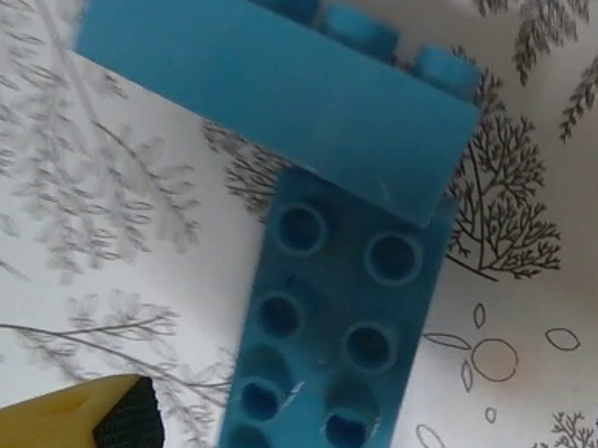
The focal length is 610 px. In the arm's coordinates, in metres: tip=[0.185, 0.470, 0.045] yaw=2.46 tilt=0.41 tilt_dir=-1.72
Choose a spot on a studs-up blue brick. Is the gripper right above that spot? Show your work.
Studs-up blue brick: at (331, 372)
Spot straight below the gripper: (391, 374)
Gap right in the image ≈ -0.010 m
Gap up in the image ≈ 0.000 m
Image right, in the arm's axes = (cos(yaw), sin(yaw)) = (cos(2.46), sin(2.46)) = (-0.777, 0.630)
Image up, in the arm's axes = (-sin(yaw), cos(yaw)) = (-0.630, -0.777)
Move = gap right × image right + gap up × image up = -0.010 × (-0.777, 0.630) + 0.000 × (-0.630, -0.777) = (0.008, -0.006) m
Target = tip + move = (0.185, 0.470) + (0.008, -0.006) = (0.193, 0.464) m
Distance to move = √(0.008² + (-0.006)²) = 0.010 m
Lined up (within 0.02 m)? 0.010 < 0.02, so yes
